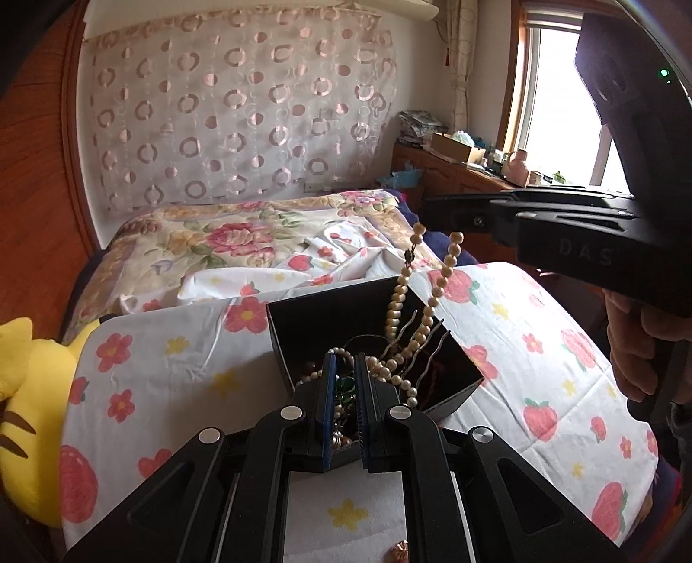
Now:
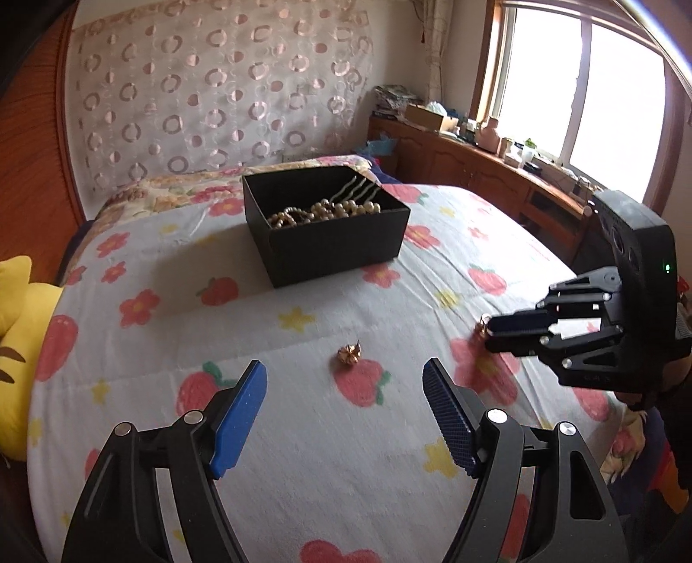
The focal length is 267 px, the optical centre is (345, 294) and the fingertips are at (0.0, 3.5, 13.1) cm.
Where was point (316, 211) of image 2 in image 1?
[371, 366]
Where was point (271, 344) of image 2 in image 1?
[322, 544]
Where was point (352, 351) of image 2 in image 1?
[406, 549]
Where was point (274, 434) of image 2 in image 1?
out of view
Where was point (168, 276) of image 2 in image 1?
[186, 433]
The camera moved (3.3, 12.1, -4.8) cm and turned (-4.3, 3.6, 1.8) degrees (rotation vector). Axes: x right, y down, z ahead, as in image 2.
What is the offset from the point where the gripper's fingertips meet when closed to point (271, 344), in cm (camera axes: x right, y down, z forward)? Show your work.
Same point in image 1: (322, 544)
Lens distortion: too large to triangulate
Estimated depth ~ 17.6 cm
Right of the camera ~ -5.1 cm
Down from the camera ~ 3.4 cm
Offset = (right, down, depth) - fingertips = (-5.1, 3.4, 17.6) - (0.0, 3.5, 13.1) = (-5.1, -0.1, 4.5) cm
Is that point where the fingertips would close? no
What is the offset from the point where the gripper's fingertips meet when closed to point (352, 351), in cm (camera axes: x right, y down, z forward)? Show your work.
Same point in image 1: (406, 549)
Lens distortion: too large to triangulate
Estimated depth ~ 17.3 cm
Right of the camera = (x - centre x) * depth / focal length = (352 - 345) * 17.3 / 267 = 0.5 cm
Down from the camera = (y - centre y) * depth / focal length = (351 - 294) * 17.3 / 267 = 3.7 cm
Offset = (right, down, depth) - fingertips = (0.5, 3.7, 17.3) - (0.0, 3.5, 13.1) = (0.5, 0.2, 4.2) cm
Is that point where the fingertips would close? no
